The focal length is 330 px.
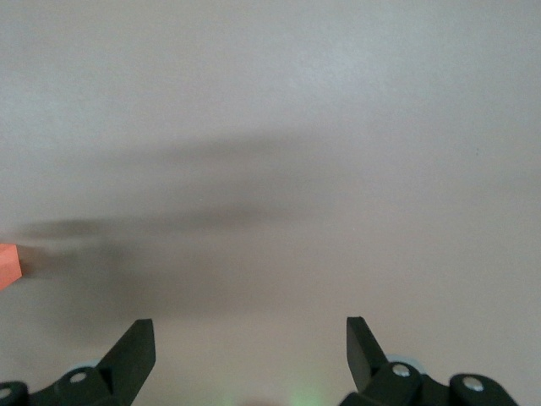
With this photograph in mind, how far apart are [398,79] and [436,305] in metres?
0.391

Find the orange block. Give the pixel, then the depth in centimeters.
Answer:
(8, 266), 55.8 centimeters

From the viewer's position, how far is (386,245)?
1.799 ft

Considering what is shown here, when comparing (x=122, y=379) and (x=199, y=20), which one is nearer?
(x=122, y=379)

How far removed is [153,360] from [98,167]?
1.493 feet

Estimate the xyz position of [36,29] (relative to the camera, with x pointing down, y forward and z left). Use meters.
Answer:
(-0.257, 0.476, 0.346)

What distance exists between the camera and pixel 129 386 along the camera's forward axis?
126 millimetres

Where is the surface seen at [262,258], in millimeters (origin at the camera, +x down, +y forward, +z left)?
(93, 566, 18)

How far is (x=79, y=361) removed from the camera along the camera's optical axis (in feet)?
2.135

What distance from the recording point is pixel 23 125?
1.701ft

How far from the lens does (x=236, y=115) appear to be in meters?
0.499

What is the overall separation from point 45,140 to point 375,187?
537mm

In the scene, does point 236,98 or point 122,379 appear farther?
point 236,98

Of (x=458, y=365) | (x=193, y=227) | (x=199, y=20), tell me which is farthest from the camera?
(x=458, y=365)

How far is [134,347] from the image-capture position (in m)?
0.128

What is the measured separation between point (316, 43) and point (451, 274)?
43.7 cm

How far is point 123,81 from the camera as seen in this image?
49.2cm

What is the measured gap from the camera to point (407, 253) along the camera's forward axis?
1.806 feet
